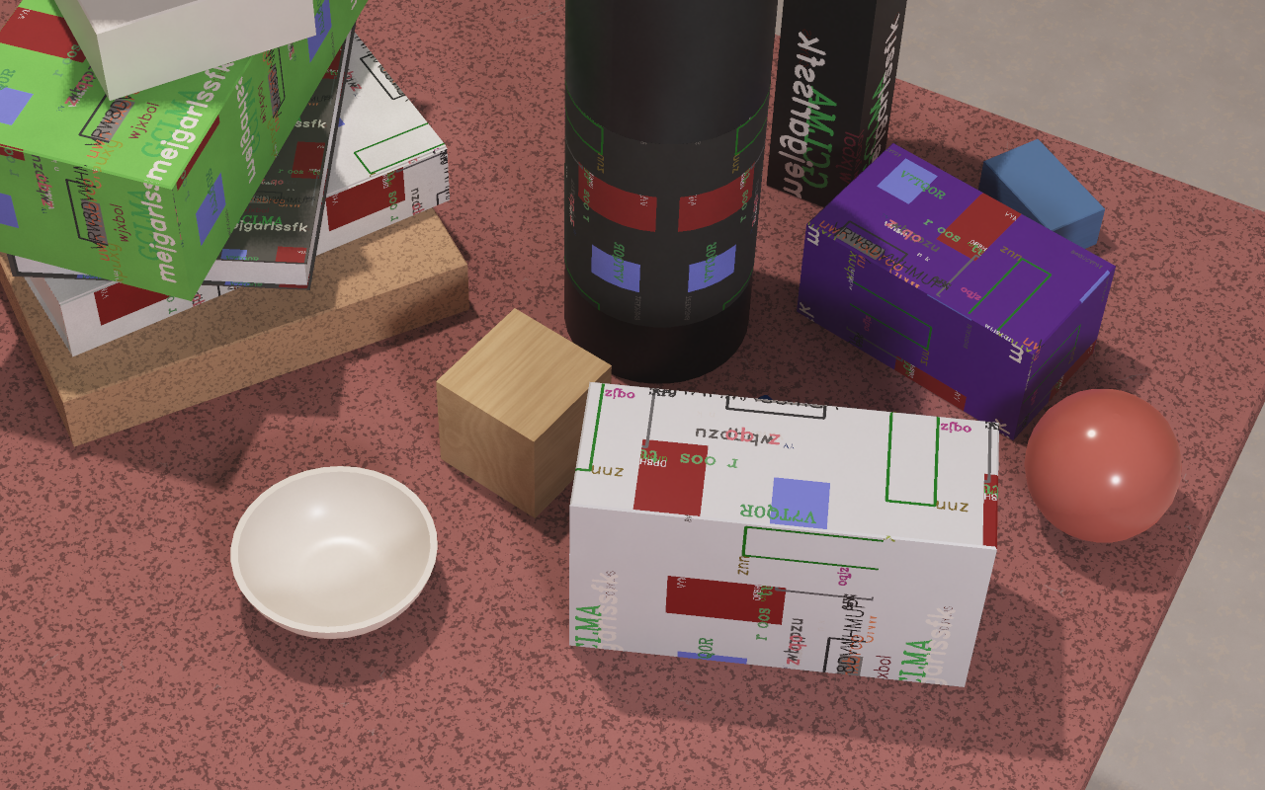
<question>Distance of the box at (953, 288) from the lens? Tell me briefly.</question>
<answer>107.9 cm.</answer>
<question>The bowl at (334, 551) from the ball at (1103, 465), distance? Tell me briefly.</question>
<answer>Close to 33.2 cm.</answer>
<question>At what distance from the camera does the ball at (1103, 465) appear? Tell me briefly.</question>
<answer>Depth: 102.0 cm.</answer>
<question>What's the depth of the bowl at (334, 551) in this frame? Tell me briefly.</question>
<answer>Maybe 105.0 cm.</answer>
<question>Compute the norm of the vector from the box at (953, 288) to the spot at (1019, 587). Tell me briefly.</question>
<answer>My estimate is 13.7 cm.</answer>
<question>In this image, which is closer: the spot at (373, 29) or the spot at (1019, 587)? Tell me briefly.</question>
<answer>The spot at (1019, 587), by the look of it.</answer>
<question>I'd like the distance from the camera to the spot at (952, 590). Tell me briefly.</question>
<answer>About 96.5 cm from the camera.</answer>
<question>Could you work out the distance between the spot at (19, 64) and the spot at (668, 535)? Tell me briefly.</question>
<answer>Just about 34.3 cm.</answer>
